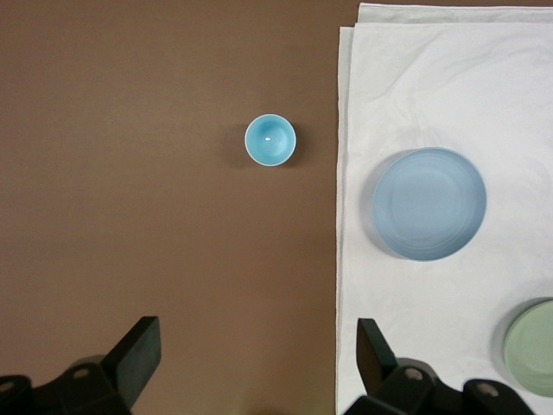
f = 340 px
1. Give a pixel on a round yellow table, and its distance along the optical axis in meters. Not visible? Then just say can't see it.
can't see it
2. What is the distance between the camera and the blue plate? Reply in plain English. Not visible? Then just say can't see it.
About 0.588 metres.
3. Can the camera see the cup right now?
yes
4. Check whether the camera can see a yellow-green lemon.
no
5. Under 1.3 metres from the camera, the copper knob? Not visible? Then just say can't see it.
can't see it
